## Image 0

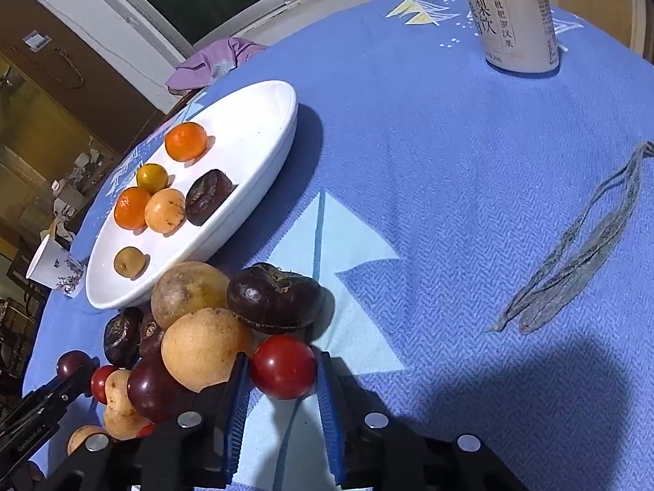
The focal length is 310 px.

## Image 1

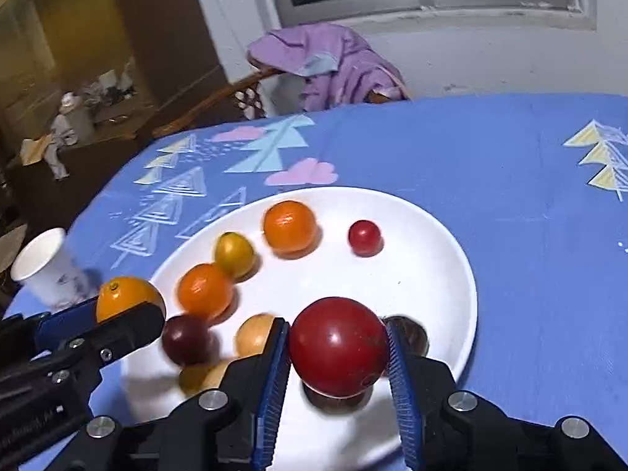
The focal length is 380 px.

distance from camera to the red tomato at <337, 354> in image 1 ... 10.8 centimeters
